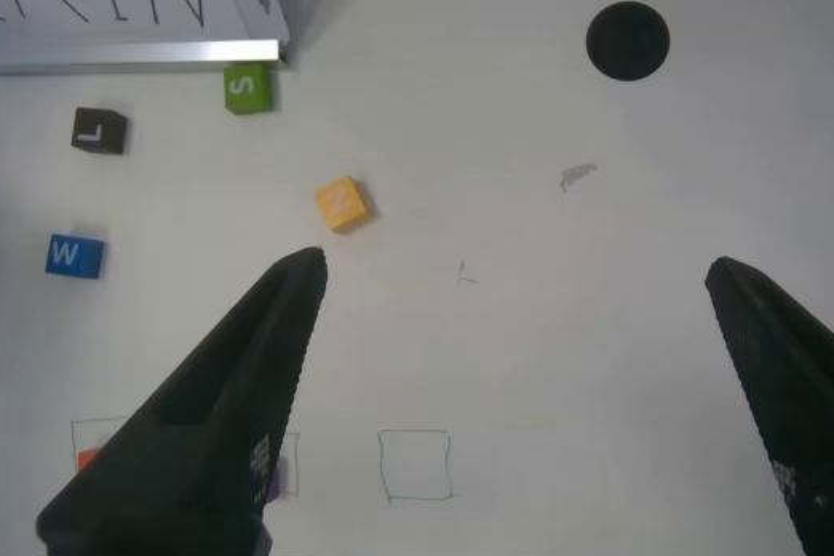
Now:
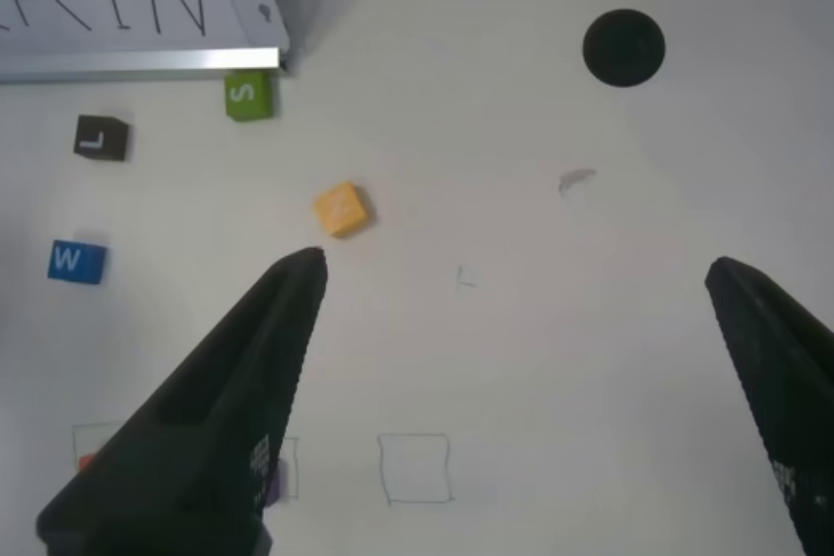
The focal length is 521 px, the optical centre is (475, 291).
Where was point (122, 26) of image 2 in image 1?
[119, 17]
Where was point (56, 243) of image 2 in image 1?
[54, 237]
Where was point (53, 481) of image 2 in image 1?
[52, 476]
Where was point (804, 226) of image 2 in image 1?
[808, 223]
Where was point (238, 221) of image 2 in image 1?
[237, 216]
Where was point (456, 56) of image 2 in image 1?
[457, 50]
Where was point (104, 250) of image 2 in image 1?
[102, 244]
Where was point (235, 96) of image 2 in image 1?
[235, 89]
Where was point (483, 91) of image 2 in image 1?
[484, 86]
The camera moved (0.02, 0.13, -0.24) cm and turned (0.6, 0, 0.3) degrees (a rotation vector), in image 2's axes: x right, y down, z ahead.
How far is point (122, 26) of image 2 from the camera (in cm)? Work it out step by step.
In image 1: (119, 17)
Lens distortion: small
With the camera's turn undone = (119, 17) rotated by (-0.6, 0, -0.3) degrees = (120, 26)
Shift in x = 120 - 122 = -2 px, too small to triangulate
Depth ~ 36.9 cm
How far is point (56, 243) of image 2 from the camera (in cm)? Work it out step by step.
In image 1: (54, 237)
Lens distortion: small
With the camera's turn undone = (54, 237) rotated by (-0.6, 0, -0.3) degrees = (54, 245)
Shift in x = 54 - 56 = -2 px, too small to triangulate
Depth ~ 37.7 cm
